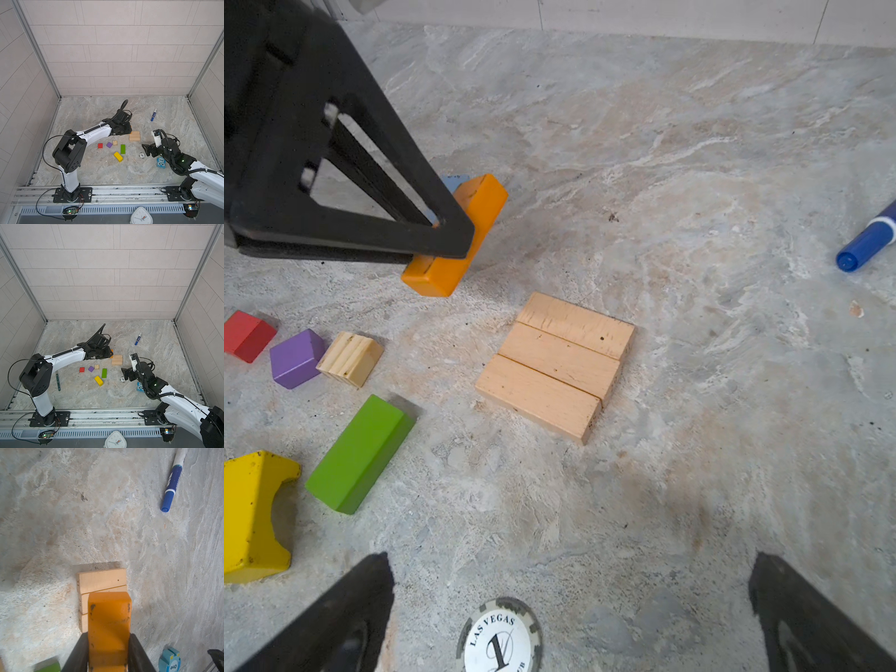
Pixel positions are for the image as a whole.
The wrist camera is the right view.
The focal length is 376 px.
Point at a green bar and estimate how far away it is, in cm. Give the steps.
Position in the image: (358, 455)
Edges: (336, 440), (383, 470)
Apparent size = √((383 − 336)² + (470 − 440)²) = 56 px
Real size ≈ 3.2 cm
Distance from the camera = focal length × real size ÷ apparent size = 376 × 3.2 ÷ 56 = 21.5 cm
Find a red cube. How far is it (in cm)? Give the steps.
Position in the image: (243, 334)
Edges: (226, 321), (261, 351)
Apparent size = √((261 − 226)² + (351 − 321)²) = 46 px
Real size ≈ 3.4 cm
Distance from the camera = focal length × real size ÷ apparent size = 376 × 3.4 ÷ 46 = 27.8 cm
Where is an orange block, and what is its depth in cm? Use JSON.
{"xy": [485, 210], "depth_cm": 17.8}
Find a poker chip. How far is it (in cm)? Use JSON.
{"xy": [498, 636], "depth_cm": 17.9}
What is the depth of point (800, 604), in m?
0.073
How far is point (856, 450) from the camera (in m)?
0.197
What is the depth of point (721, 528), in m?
0.189
